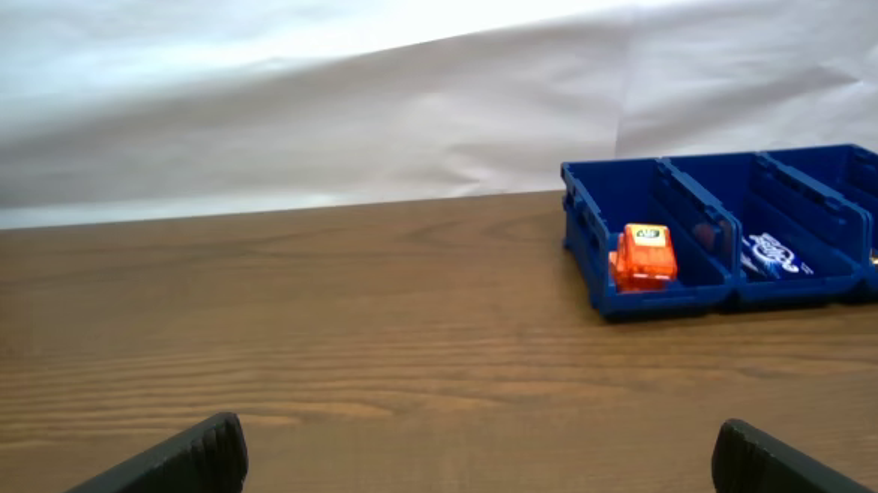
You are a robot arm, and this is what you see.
For the tray @ (x=601, y=282), what's the left/right correction for the gripper? Answer in millimeters. Answer in a sentence.
=> The off-center distance of the tray @ (x=601, y=282) from the gripper centerline is 86 millimeters right.
I need to center on the orange candy @ (x=645, y=255). Shift left or right? Answer in a sentence.
=> The orange candy @ (x=645, y=255) lies to the gripper's right.
How much more must the gripper move forward for its fingers to be level with the orange candy @ (x=645, y=255)? Answer in millimeters. Answer in a sentence.
=> Looking down the gripper's axis, the fingertips are behind the orange candy @ (x=645, y=255) by 297 millimeters.
